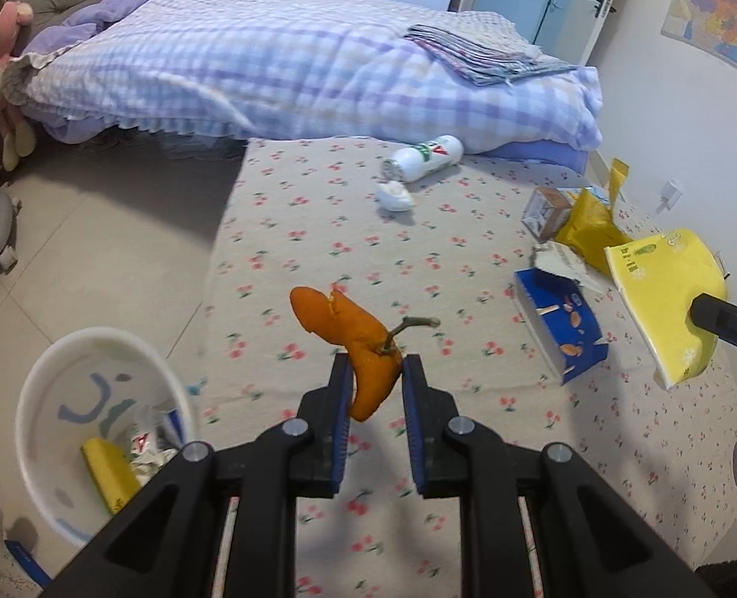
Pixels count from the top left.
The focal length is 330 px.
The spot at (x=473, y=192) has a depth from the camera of 13.8 in.
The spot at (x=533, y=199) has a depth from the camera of 12.2 in.
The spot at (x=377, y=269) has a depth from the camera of 10.4 in.
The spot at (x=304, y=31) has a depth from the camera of 14.7 in.
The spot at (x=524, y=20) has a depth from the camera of 92.7 in.
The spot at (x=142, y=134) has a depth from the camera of 31.2 in.
